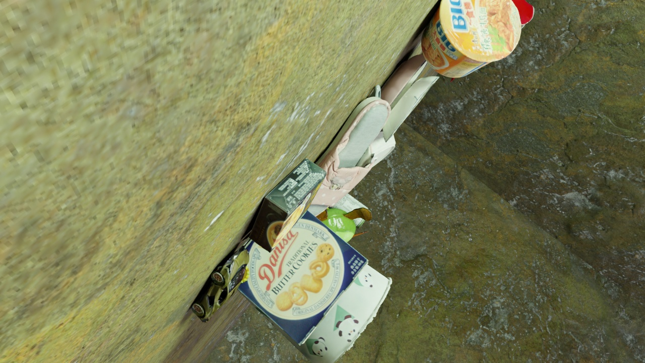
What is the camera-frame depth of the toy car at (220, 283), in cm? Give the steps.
Edge pixels: (248, 251), (195, 314)
Actual size across the view: about 13.0 cm
Size in pixels = sqrt((248 - 195)^2 + (314 - 251)^2) = 82 px
Focal length: about 460 px
Distance = focal length * actual size / size in pixels = 460 * 13.0 / 82 = 72.9 cm
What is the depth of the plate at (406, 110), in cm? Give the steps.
Edge pixels: (435, 76), (384, 139)
Actual size across the view: about 18.5 cm
Size in pixels = sqrt((435 - 384)^2 + (139 - 76)^2) = 81 px
Distance = focal length * actual size / size in pixels = 460 * 18.5 / 81 = 105.1 cm
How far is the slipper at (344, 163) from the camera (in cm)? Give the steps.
Edge pixels: (388, 102), (311, 213)
Actual size across the view: about 24.5 cm
Size in pixels = sqrt((388 - 311)^2 + (213 - 102)^2) = 135 px
Distance = focal length * actual size / size in pixels = 460 * 24.5 / 135 = 83.5 cm
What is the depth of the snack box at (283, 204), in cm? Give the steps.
Edge pixels: (318, 166), (253, 241)
Actual size across the view: about 15.2 cm
Size in pixels = sqrt((318 - 253)^2 + (241 - 166)^2) = 99 px
Distance = focal length * actual size / size in pixels = 460 * 15.2 / 99 = 70.6 cm
